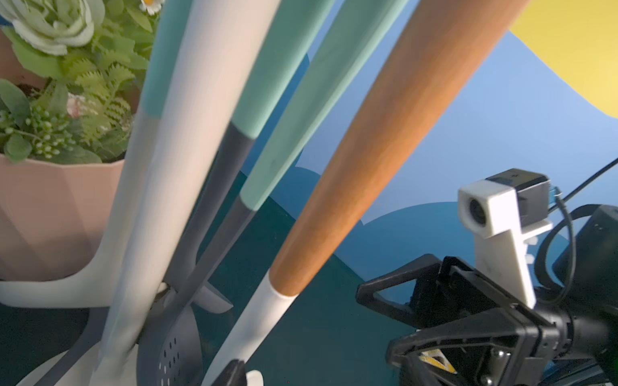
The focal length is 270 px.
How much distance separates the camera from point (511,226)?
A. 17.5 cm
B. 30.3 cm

A

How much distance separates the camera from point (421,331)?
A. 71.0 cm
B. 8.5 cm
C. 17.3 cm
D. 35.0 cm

C

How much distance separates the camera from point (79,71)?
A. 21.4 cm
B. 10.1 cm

A

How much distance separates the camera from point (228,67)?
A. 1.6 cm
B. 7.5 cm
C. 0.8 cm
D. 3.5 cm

B

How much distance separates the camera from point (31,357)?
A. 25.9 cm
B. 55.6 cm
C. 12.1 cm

A

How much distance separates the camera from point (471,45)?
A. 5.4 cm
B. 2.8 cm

A

